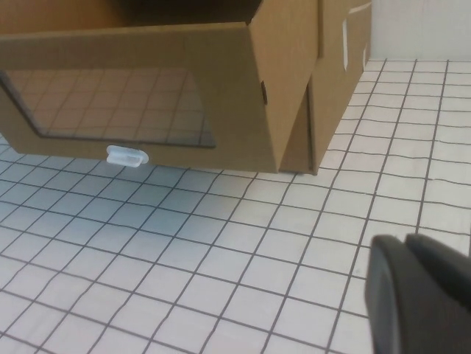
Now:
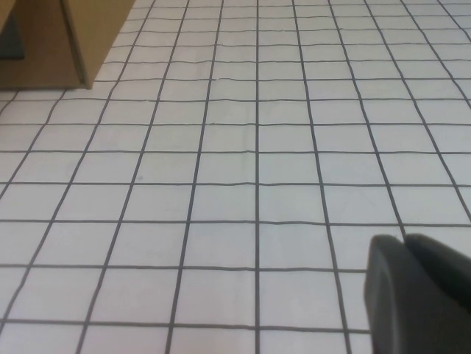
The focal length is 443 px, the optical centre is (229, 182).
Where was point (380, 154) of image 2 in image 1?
out of view
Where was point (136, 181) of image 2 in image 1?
[353, 273]
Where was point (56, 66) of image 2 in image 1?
[292, 156]
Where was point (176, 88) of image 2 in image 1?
[392, 183]
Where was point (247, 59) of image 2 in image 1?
[465, 160]
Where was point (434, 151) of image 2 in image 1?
out of view
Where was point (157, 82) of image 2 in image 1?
[374, 175]
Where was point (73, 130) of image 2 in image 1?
[301, 214]
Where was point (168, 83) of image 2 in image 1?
[384, 178]
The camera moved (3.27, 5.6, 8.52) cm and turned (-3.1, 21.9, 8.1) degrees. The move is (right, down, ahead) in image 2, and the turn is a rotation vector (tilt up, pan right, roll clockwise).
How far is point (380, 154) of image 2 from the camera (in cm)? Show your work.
In image 1: out of view, so can't triangulate
Depth by eye ≈ 35.1 cm
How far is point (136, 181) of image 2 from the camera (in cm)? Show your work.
In image 1: (353, 273)
Lens distortion: small
Without the rotation = (353, 273) rotated by (3.1, -21.9, -8.1) degrees = (190, 240)
Shift in y = 240 - 181 = 59 px
Pixels from centre = 240 - 182 = 58 px
Depth = (focal length * move down - pixels from centre * move ahead) / shift = (443 * 5.6 - 58 * 8.52) / 59 = (2480.8 - 494.16) / 59 = 1986.64 / 59 = 33.7 cm
